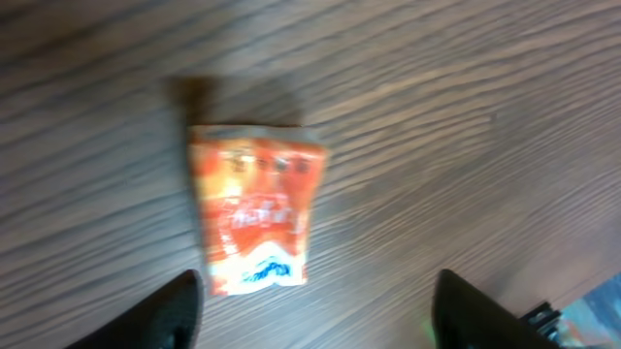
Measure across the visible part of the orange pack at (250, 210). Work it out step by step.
Physical span ~ 4.4 cm
Edges: (200, 210), (310, 210)
Span in the image = 310 - 200 = 110 px
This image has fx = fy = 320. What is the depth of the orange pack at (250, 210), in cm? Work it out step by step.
Distance from the camera = focal length * physical span / span in the image = 320 * 4.4 / 110 = 12.8 cm
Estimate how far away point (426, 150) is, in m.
0.190
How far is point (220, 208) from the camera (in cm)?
11.8
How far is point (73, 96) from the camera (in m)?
0.109
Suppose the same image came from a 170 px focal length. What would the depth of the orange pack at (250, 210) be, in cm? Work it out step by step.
Distance from the camera = focal length * physical span / span in the image = 170 * 4.4 / 110 = 6.8 cm
